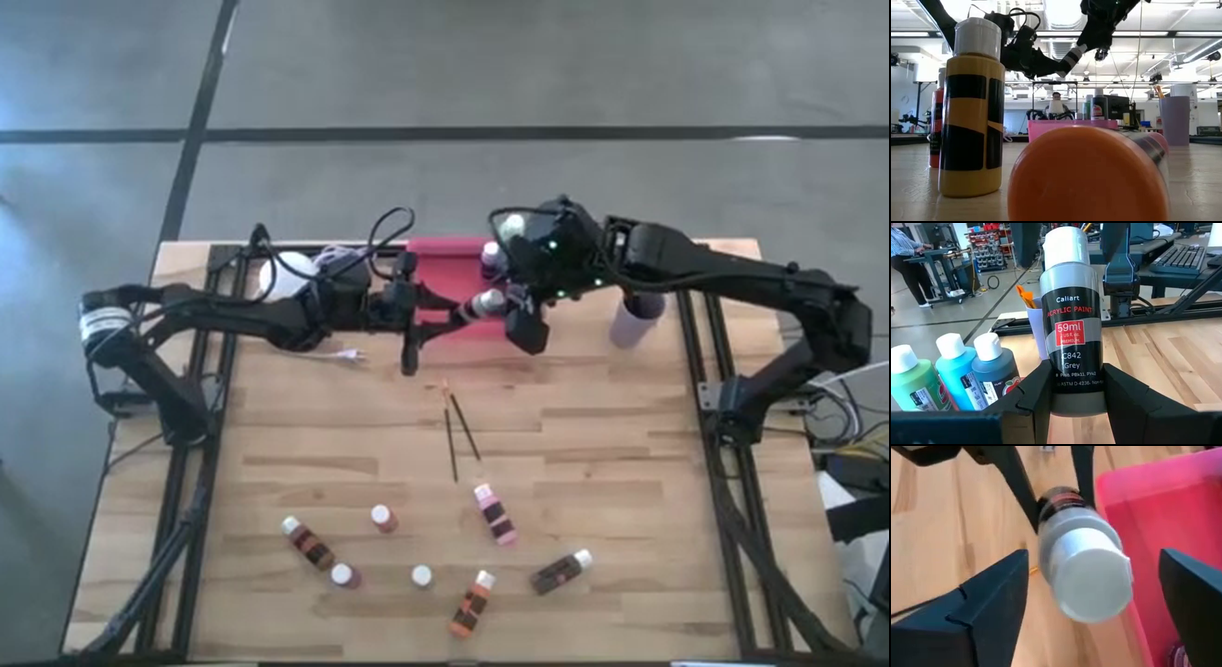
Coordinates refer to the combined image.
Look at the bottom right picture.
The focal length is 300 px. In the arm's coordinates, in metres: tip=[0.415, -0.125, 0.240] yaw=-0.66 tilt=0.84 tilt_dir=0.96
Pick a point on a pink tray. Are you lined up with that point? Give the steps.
Pink tray: pixel (1184, 507)
Going straight down, the gripper lands at: (1101, 563)
Offset right in the image: about 0.123 m
Offset up in the image: about 0.151 m
Image right, in the arm's axes = (cos(yaw), sin(yaw)) = (cos(-0.66), sin(-0.66)) = (0.790, -0.613)
Image up, in the arm's axes = (-sin(yaw), cos(yaw)) = (0.613, 0.790)
Move = offset right * image right + offset up * image up = 0.123 * (0.790, -0.613) + 0.151 * (0.613, 0.790) = (0.190, 0.044) m
Goal = tip + move = (0.415, -0.125) + (0.190, 0.044) = (0.605, -0.081) m
Length of the move = sqrt(0.190^2 + 0.044^2) = 0.195 m
Lined up (within 0.02 m)? 0.195 >= 0.02, so no
